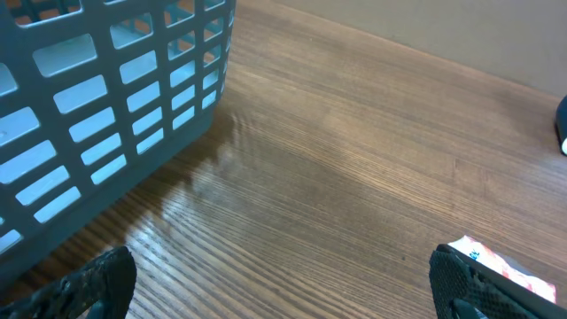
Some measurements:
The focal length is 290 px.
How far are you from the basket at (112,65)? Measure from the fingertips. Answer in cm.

13.7

